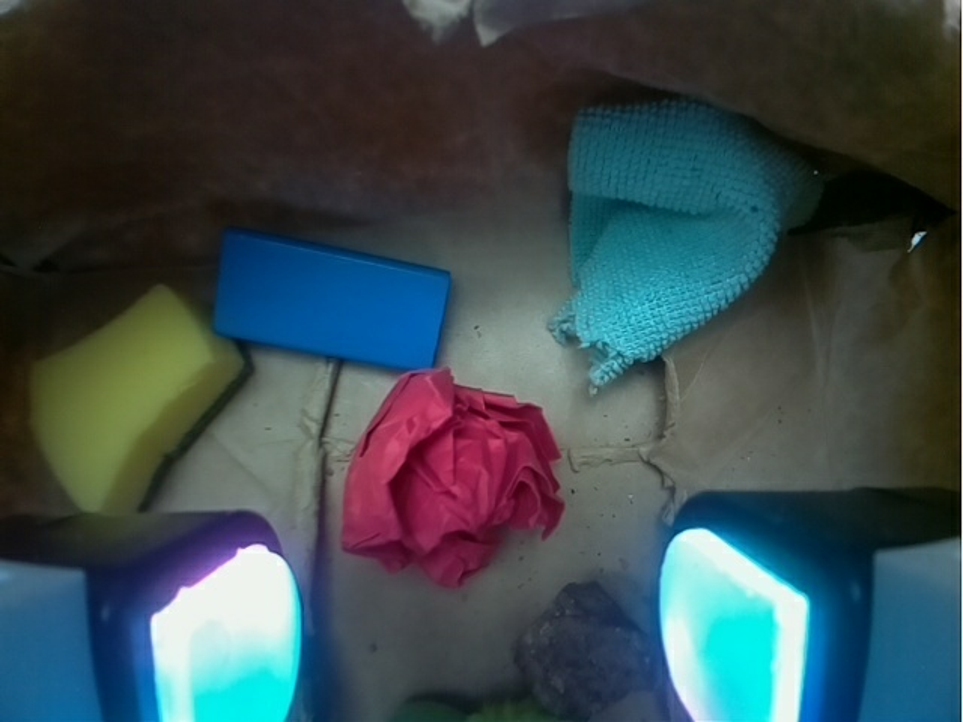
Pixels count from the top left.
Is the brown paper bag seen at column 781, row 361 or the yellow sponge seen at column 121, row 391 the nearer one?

The yellow sponge

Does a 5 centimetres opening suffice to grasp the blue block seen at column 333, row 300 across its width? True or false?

True

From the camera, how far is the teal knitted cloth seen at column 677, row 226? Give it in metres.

0.126 metres

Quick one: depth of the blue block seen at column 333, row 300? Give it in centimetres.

13.2 centimetres

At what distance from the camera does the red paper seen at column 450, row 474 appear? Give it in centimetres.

10.2 centimetres

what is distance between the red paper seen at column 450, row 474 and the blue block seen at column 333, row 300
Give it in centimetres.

5.9 centimetres

